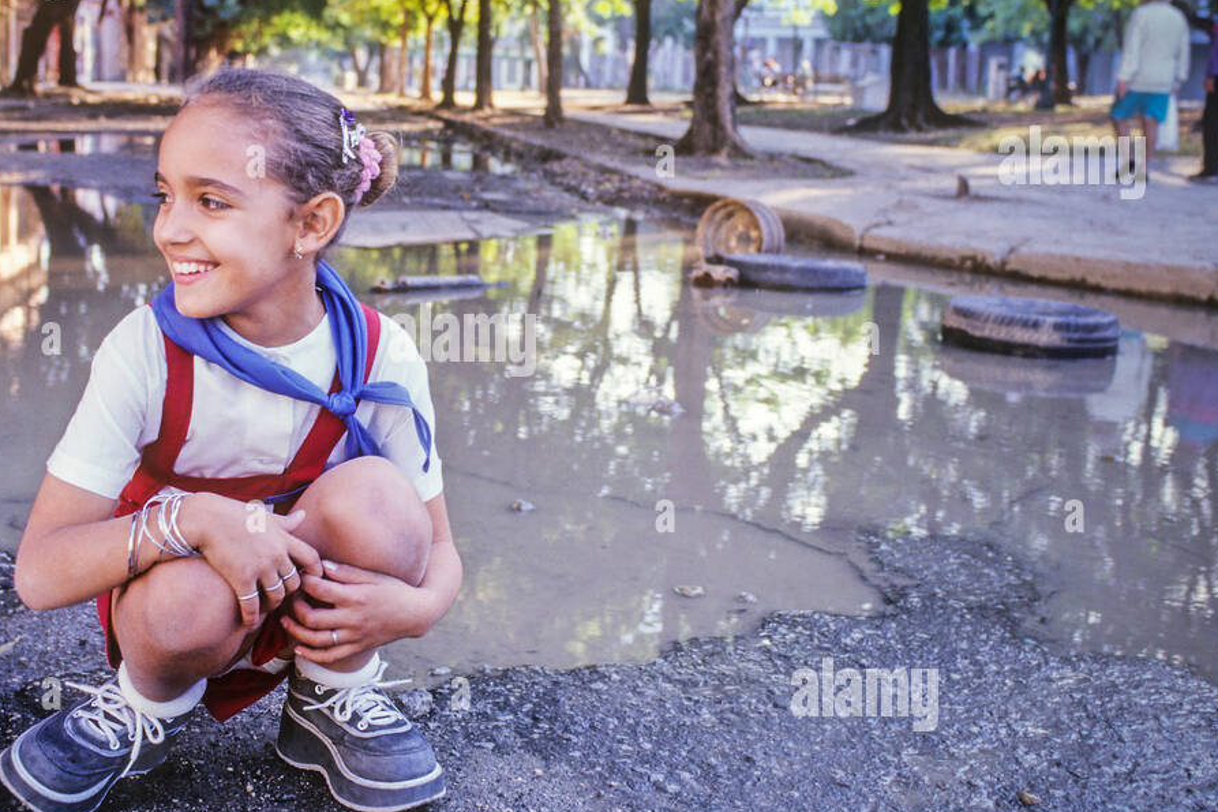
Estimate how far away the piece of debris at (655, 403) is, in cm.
440.2
